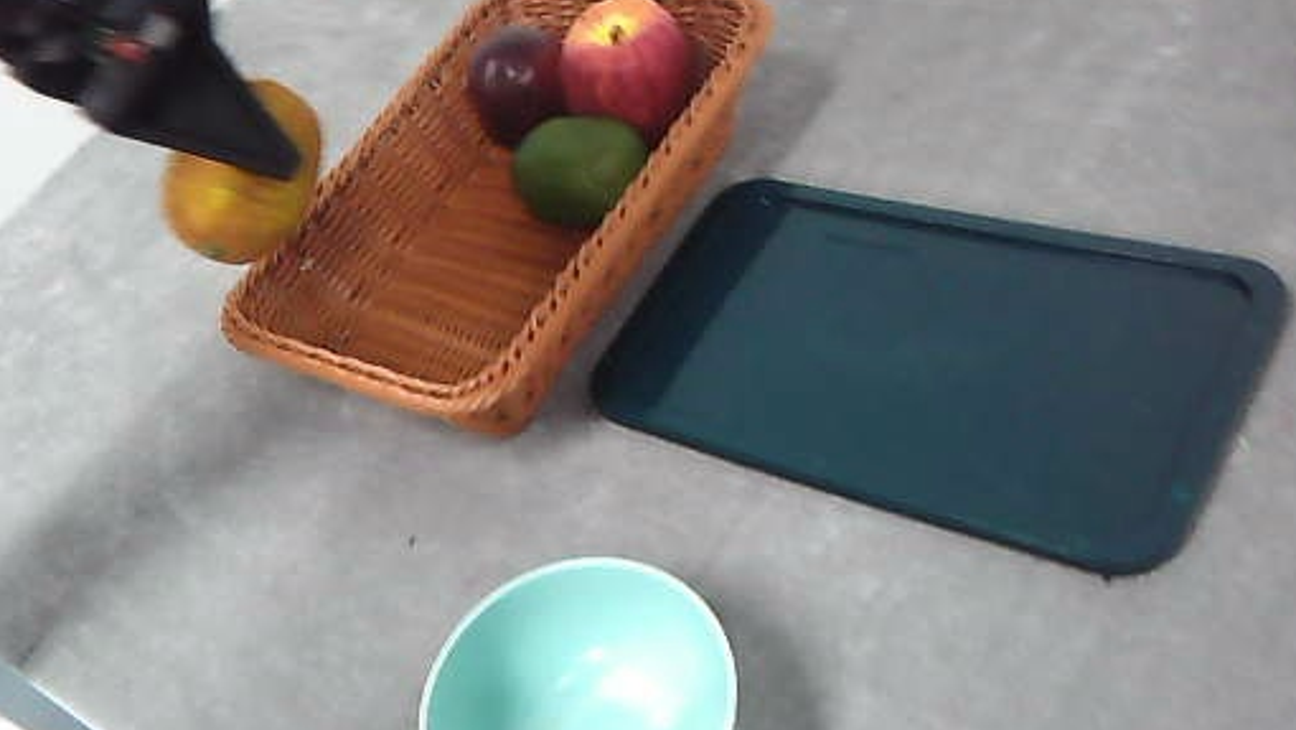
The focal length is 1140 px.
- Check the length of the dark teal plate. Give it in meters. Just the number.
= 0.265
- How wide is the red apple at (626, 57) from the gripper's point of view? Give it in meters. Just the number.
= 0.069
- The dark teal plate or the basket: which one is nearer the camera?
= dark teal plate
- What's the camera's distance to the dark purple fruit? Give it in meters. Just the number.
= 0.620
